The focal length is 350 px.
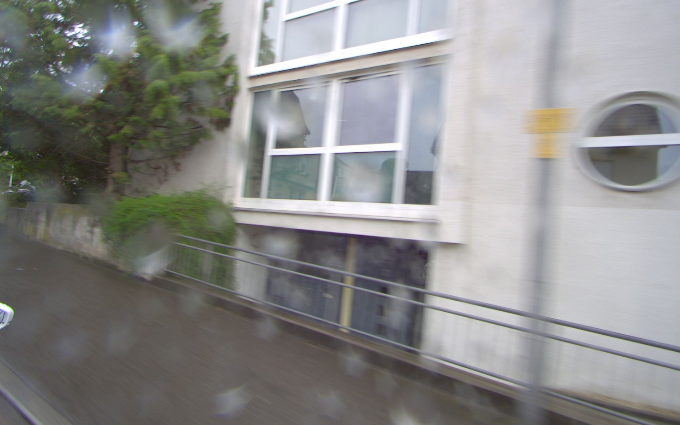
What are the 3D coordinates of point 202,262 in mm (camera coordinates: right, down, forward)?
(-2579, 730, 6454)

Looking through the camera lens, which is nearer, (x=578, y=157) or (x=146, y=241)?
(x=578, y=157)

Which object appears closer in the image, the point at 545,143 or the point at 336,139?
the point at 545,143

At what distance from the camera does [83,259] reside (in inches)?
289

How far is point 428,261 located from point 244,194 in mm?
5174

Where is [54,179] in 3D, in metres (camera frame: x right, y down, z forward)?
(-8.85, -1.27, 10.75)

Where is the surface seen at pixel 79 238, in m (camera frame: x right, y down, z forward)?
(-5.68, 0.33, 7.58)

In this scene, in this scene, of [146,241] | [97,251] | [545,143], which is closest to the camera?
[545,143]

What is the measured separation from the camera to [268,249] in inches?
325

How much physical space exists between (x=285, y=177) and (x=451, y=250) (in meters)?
3.43

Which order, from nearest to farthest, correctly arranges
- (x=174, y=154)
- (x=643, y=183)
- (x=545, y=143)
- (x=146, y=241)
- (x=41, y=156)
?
(x=545, y=143) → (x=643, y=183) → (x=146, y=241) → (x=174, y=154) → (x=41, y=156)

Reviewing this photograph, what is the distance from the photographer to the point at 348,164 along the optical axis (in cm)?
627

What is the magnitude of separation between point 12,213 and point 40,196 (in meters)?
0.80

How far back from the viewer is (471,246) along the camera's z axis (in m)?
5.20

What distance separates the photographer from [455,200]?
5.22 m

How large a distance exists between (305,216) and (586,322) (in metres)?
4.52

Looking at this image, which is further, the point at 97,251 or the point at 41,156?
the point at 41,156

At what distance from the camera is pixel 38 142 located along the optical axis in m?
8.52

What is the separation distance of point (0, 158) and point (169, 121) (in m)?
6.58

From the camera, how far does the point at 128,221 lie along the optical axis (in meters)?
6.04

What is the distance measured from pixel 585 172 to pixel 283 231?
584 centimetres

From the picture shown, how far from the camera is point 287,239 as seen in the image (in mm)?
8936

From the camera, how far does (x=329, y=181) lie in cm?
645
